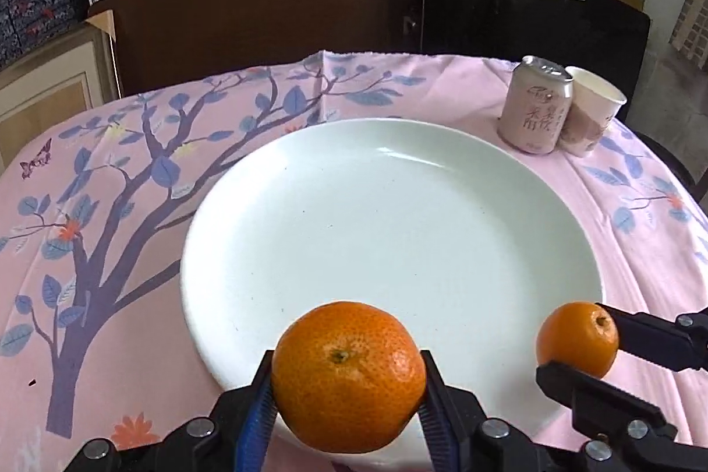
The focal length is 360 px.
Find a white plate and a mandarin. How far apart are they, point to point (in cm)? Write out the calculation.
White plate: at (417, 221), depth ≈ 24.4 cm
Mandarin: at (346, 367), depth ≈ 8.9 cm
Difference across the image ≈ 7.8 cm
Depth difference = 24.4 - 8.9 = 15.5 cm
Distance = √(difference across the image² + depth difference²) = √(7.8² + 15.5²) = 17.4 cm
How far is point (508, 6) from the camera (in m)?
1.694
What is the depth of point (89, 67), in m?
0.670
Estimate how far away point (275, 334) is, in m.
0.190
